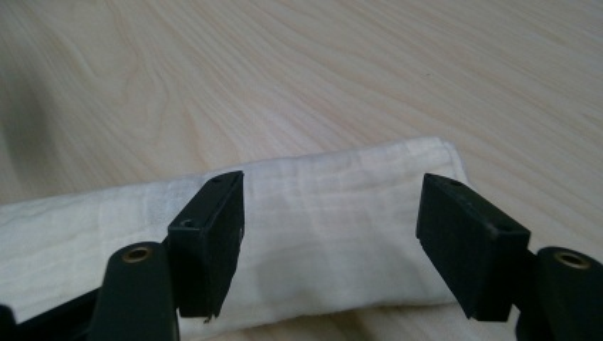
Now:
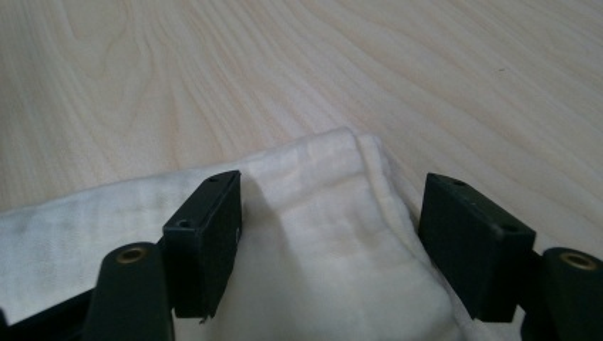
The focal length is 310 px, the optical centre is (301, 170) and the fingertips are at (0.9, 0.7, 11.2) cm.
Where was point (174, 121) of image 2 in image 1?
[193, 131]
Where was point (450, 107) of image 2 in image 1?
[396, 101]
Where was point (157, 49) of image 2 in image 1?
[168, 79]
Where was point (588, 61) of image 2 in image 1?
[482, 65]
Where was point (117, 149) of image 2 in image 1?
[151, 155]
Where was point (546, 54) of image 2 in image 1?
[456, 62]
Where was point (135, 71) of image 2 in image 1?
[153, 98]
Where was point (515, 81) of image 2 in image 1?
[438, 81]
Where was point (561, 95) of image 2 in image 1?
[469, 88]
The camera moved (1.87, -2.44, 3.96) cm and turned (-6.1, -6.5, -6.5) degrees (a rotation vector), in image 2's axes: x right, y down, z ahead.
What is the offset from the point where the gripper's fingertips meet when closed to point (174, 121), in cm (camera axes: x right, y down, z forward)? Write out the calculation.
Match in image 1: (193, 131)
Lens distortion: small
With the camera's turn undone = (193, 131) rotated by (6.1, 6.5, 6.5) degrees = (236, 89)
Shift in x = 236 − 174 = 62 px
Pixels from centre = 236 − 301 = -65 px
Depth = (focal length × move right − pixels from centre × move ahead) / shift = (310 × 1.87 − (-65) × 3.96) / 62 = (579.7 − (-257.4)) / 62 = 837.1 / 62 = 13.5 cm
Right of the camera = (x − centre x) × depth / focal length = (174 − 301) × 13.5 / 310 = -5.5 cm
Down from the camera = (y − centre y) × depth / focal length = (121 − 170) × 13.5 / 310 = -2.1 cm
From the fingertips = (right, down, depth) − fingertips = (-5.5, -2.1, 13.5) − (0.9, 0.7, 11.2) = (-6.4, -2.8, 2.3) cm
Would closing now pinch that exact spot? no
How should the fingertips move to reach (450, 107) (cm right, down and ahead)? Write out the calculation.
Match in image 1: (396, 101)
Lens distortion: small
With the camera's turn undone = (396, 101) rotated by (6.1, 6.5, 6.5) degrees = (449, 76)
Shift in y = 76 − 107 = -31 px
Pixels from centre = 76 − 170 = -94 px
Depth = (focal length × move down − pixels from centre × move ahead) / shift = (310 × (-2.44) − (-94) × 3.96) / (-31) = (-756.4 − (-372.24)) / (-31) = -384.16 / (-31) = 12.4 cm
Right of the camera = (x − centre x) × depth / focal length = (450 − 301) × 12.4 / 310 = 6.0 cm
Down from the camera = (y − centre y) × depth / focal length = (107 − 170) × 12.4 / 310 = -2.5 cm
From the fingertips = (right, down, depth) − fingertips = (6.0, -2.5, 12.4) − (0.9, 0.7, 11.2) = (5.1, -3.2, 1.2) cm
Would closing now pinch that exact spot? no
